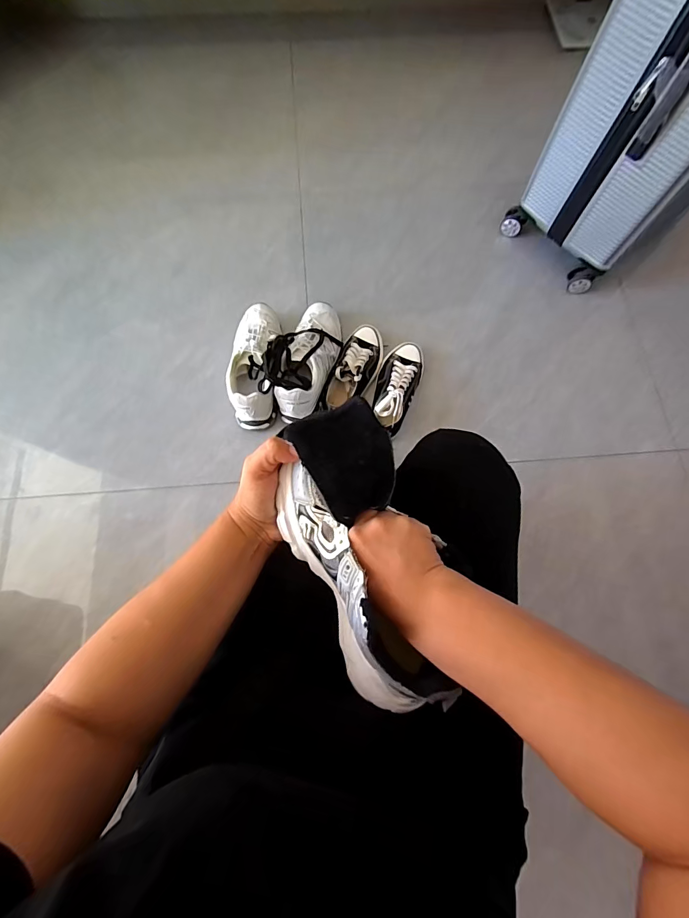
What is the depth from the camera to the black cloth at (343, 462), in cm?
31.4
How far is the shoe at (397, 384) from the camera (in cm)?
85.4
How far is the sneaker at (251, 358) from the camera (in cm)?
82.5
